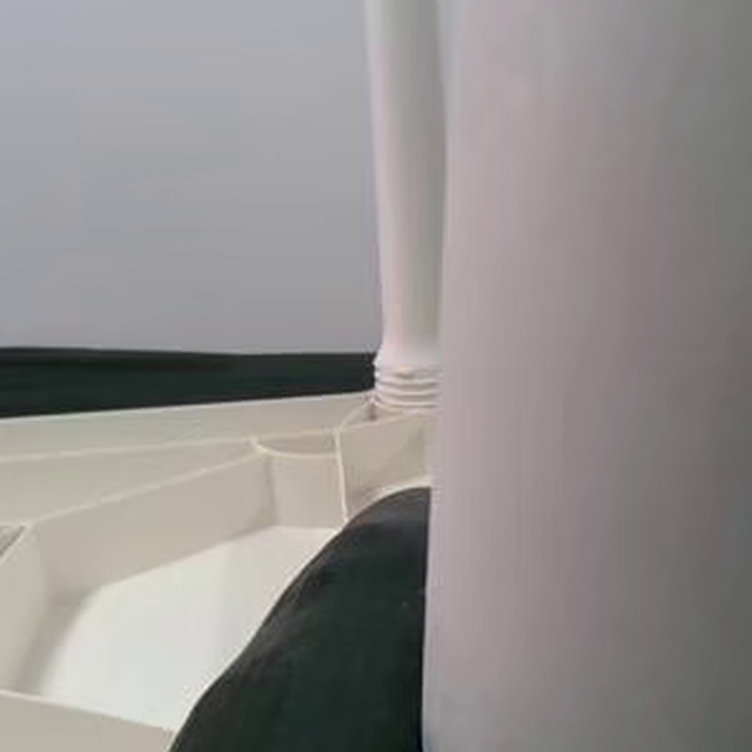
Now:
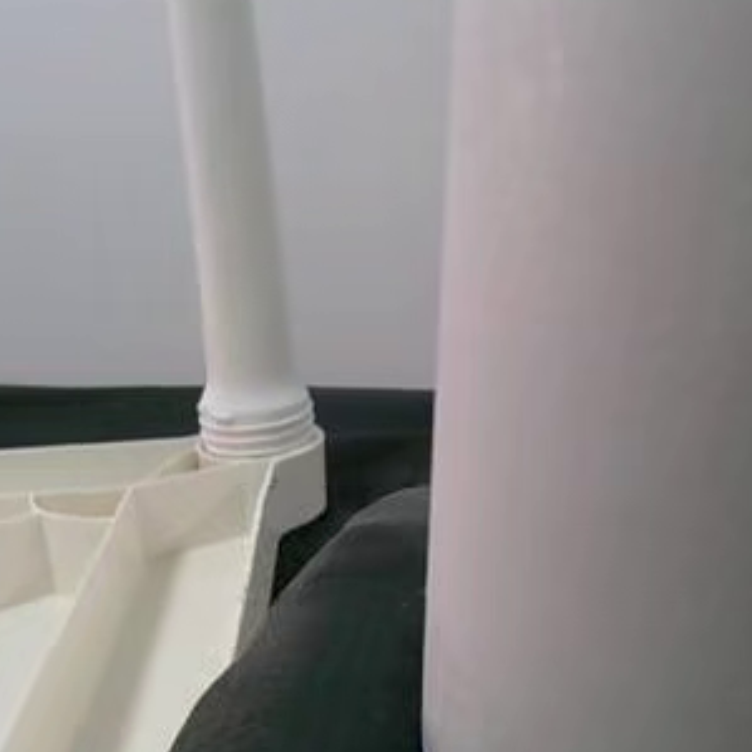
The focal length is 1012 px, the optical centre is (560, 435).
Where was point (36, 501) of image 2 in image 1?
[260, 444]
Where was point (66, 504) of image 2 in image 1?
[285, 445]
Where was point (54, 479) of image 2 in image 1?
[262, 425]
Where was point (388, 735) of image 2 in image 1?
on the gripper
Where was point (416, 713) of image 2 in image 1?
on the gripper
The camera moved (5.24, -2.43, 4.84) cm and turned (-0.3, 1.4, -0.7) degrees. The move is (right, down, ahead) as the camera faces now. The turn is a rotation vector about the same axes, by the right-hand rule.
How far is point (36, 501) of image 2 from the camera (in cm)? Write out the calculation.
Same point in image 1: (260, 444)
Lens distortion: small
Without the rotation = (260, 444) rotated by (0.3, -1.4, 0.7) degrees = (233, 435)
Disparity in x = 233 - 36 = 197 px
Pixels from centre = 233 - 560 = -327 px
Depth = (focal length * move right - pixels from centre * move ahead) / disparity = (1012 * 5.24 - (-327) * 4.84) / 197 = (5302.88 - (-1582.68)) / 197 = 6885.56 / 197 = 35.0 cm
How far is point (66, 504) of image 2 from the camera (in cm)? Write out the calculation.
Same point in image 1: (285, 445)
Lens distortion: small
Without the rotation = (285, 445) rotated by (0.3, -1.4, 0.7) degrees = (258, 436)
Disparity in x = 258 - 66 = 192 px
Pixels from centre = 258 - 560 = -302 px
Depth = (focal length * move right - pixels from centre * move ahead) / disparity = (1012 * 5.24 - (-302) * 4.84) / 192 = (5302.88 - (-1461.68)) / 192 = 6764.56 / 192 = 35.2 cm
